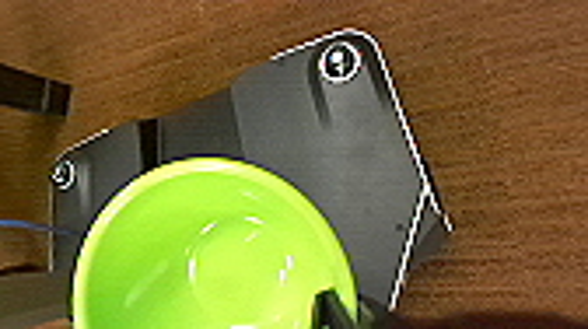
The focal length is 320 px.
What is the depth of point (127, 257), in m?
0.158
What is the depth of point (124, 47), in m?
0.900
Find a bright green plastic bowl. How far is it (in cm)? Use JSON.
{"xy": [211, 253], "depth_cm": 17.1}
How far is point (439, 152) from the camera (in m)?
0.617
